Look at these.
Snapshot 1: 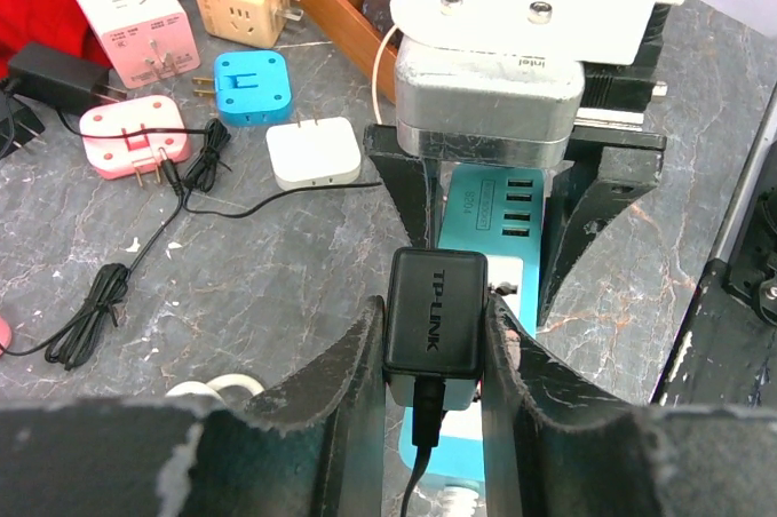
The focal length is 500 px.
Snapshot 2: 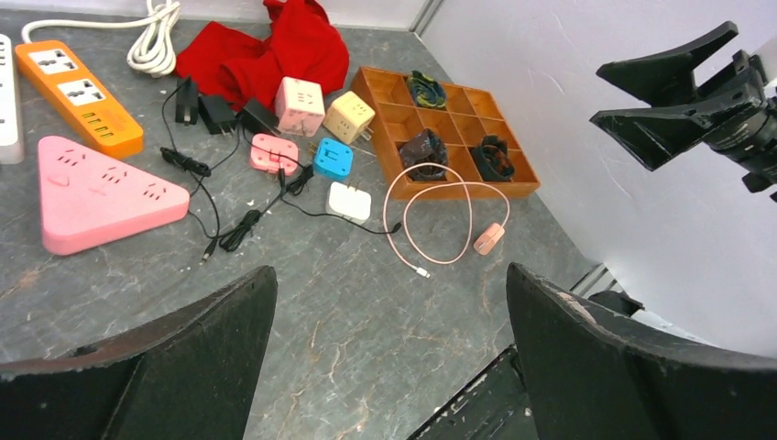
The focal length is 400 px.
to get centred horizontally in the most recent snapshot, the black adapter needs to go right.
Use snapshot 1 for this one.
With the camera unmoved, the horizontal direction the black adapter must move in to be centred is right.
